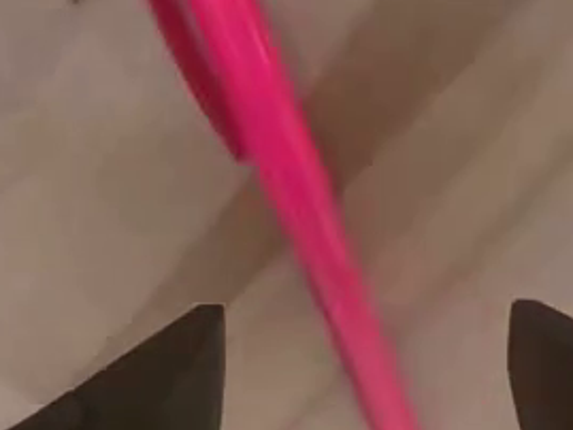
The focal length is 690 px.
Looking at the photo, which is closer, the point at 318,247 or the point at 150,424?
the point at 150,424

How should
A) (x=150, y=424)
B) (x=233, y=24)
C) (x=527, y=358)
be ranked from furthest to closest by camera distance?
(x=233, y=24)
(x=527, y=358)
(x=150, y=424)

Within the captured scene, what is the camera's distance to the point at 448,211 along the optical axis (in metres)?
0.132

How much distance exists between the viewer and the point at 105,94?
128mm

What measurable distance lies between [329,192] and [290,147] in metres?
0.012

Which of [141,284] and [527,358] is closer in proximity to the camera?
[527,358]

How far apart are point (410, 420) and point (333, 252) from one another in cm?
4.1

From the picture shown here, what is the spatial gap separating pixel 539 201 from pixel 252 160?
56 mm

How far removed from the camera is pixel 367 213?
133 millimetres

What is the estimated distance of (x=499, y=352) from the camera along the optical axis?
0.139 meters

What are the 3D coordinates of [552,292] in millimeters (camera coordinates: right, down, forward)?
(53, 15, 136)

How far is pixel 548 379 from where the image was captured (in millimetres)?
90

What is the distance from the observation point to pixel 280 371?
0.465ft

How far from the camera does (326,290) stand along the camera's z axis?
0.435 feet

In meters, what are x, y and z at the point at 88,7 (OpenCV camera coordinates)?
(-0.035, -0.037, 0.124)

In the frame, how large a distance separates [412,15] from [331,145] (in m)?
0.028

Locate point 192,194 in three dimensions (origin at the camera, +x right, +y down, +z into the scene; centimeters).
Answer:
(-1.8, -0.4, 13.3)

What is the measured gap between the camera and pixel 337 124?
0.421 ft

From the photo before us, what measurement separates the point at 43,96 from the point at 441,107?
7.4 cm

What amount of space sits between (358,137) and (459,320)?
4.2 cm

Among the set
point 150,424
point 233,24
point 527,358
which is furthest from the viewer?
point 233,24

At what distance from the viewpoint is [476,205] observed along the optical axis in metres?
0.132
